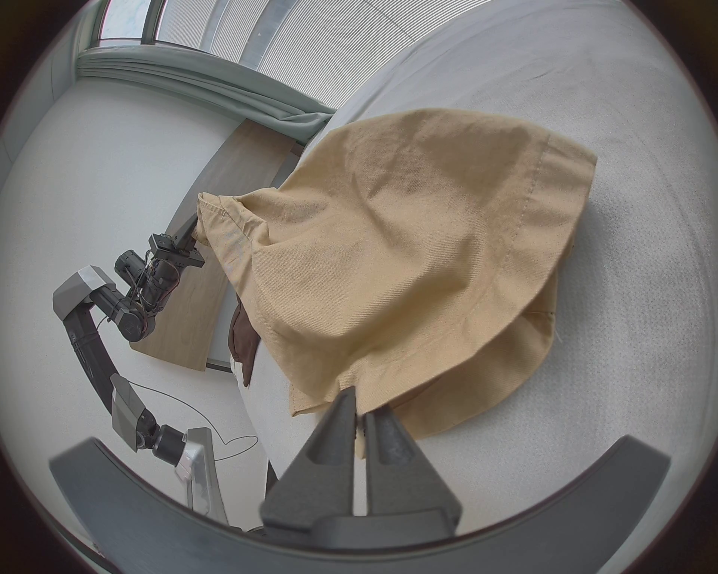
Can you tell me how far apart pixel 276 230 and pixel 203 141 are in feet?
4.302

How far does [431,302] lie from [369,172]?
0.091m

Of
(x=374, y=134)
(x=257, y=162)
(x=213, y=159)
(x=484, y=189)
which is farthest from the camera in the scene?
(x=257, y=162)

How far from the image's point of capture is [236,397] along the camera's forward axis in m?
0.790

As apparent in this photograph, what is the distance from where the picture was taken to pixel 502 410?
0.065 m

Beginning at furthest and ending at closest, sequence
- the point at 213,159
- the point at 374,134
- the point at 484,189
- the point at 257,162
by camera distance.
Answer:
the point at 257,162 → the point at 213,159 → the point at 374,134 → the point at 484,189

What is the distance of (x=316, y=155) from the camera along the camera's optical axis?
0.173 m

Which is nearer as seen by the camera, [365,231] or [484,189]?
[484,189]

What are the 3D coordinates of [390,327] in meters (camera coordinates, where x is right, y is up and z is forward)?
(0.015, -0.019, 0.090)

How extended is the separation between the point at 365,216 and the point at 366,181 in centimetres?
2.4

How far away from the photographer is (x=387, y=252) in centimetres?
10.1

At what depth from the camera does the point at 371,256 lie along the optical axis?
0.107m

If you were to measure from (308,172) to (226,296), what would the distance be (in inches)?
34.52

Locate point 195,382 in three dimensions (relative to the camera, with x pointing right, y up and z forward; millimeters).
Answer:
(-779, -456, 690)

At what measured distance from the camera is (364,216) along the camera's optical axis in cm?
13.0

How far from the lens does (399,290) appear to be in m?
0.085

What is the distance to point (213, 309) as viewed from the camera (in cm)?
75.7

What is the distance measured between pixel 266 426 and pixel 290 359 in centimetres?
26.8

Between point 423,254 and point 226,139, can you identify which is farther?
point 226,139

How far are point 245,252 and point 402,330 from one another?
15.6 centimetres

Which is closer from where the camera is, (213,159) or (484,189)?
(484,189)

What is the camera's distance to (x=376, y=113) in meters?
0.319

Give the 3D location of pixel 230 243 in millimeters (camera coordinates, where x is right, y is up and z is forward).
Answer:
(-130, 45, 172)
